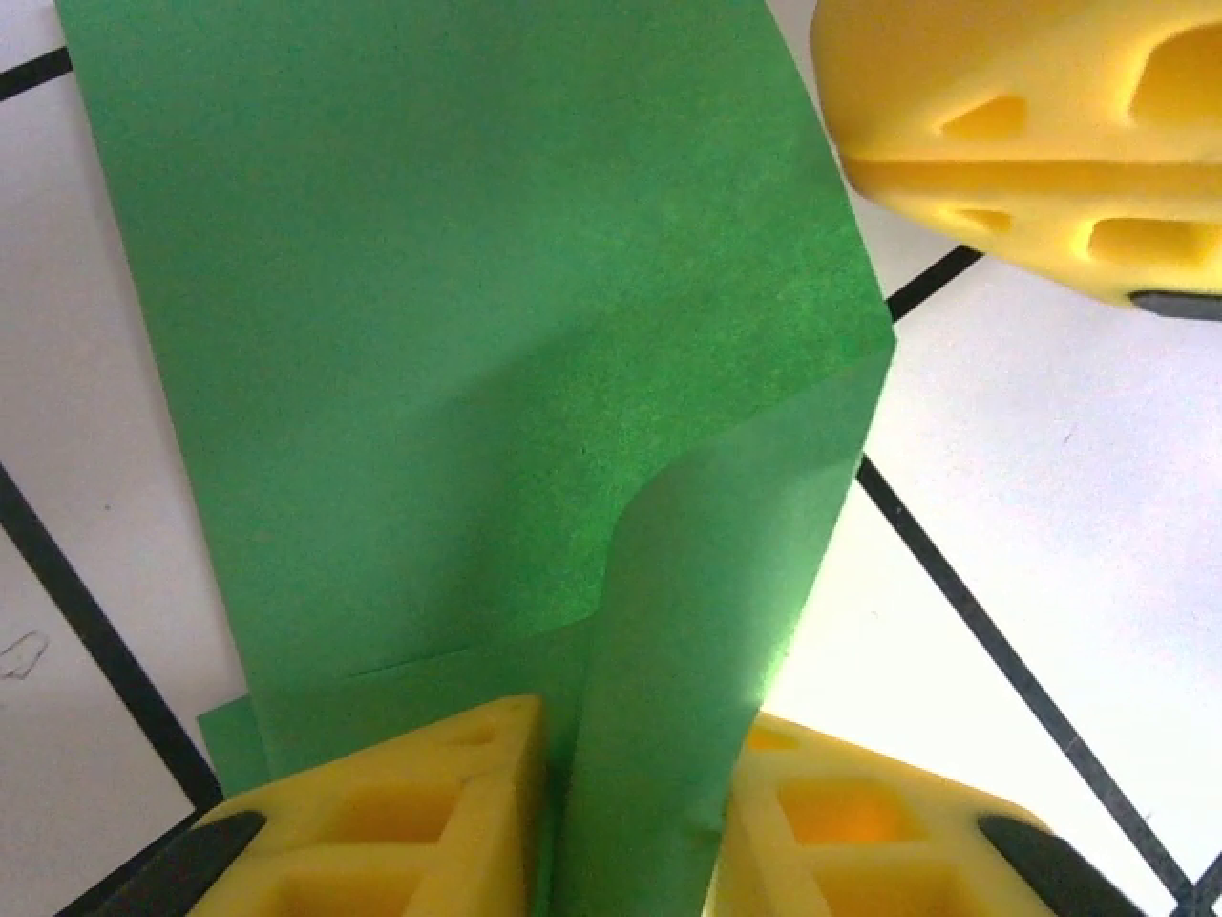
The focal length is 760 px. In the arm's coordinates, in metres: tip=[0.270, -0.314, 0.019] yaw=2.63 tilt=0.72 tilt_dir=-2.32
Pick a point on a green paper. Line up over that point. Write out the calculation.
Green paper: pixel (520, 329)
Where the gripper would land: (611, 733)
Offset right in the image: about -0.013 m
Offset up in the image: about 0.057 m
Image right, in the arm's axes = (cos(yaw), sin(yaw)) = (cos(2.63), sin(2.63)) = (-0.872, 0.490)
Image up, in the arm's axes = (-sin(yaw), cos(yaw)) = (-0.490, -0.872)
Move = offset right * image right + offset up * image up = -0.013 * (-0.872, 0.490) + 0.057 * (-0.490, -0.872) = (-0.017, -0.056) m
New position = tip + move = (0.270, -0.314) + (-0.017, -0.056) = (0.253, -0.370) m
Distance to move = sqrt((-0.017)^2 + (-0.056)^2) = 0.059 m
Already lined up (within 0.02 m)? 0.059 >= 0.02, so no
